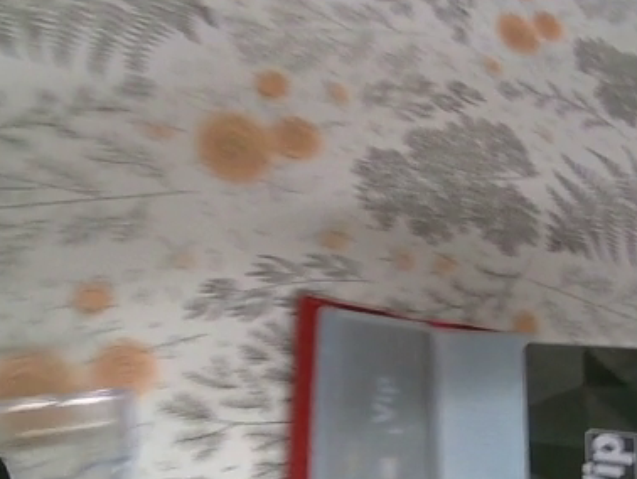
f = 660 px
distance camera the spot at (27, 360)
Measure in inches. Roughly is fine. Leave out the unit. 12
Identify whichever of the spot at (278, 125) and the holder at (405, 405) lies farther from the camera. spot at (278, 125)
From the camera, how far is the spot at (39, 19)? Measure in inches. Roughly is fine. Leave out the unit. 14
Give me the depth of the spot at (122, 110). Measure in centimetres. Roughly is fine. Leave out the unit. 36
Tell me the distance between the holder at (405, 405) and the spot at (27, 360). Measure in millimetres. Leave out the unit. 188
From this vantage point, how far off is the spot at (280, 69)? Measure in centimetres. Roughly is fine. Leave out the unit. 42
